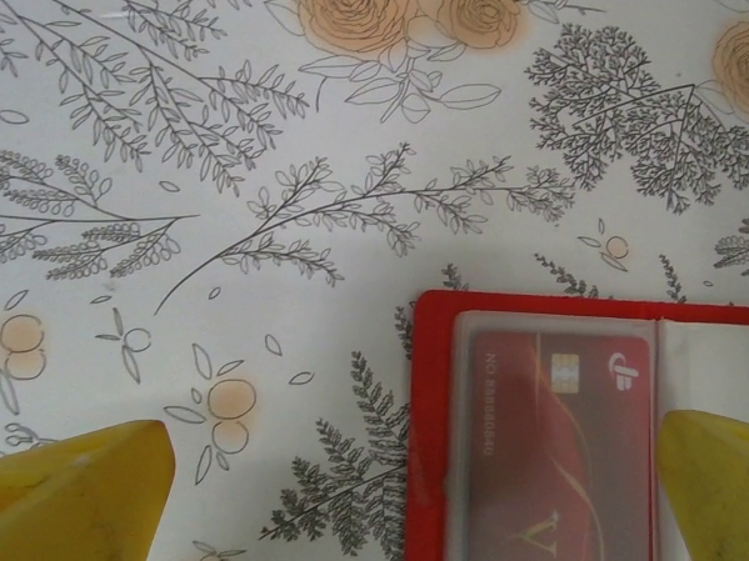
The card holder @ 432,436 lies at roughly 5.3 in from the camera.
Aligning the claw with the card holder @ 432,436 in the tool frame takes 0.2 in to the right and 1.2 in down.
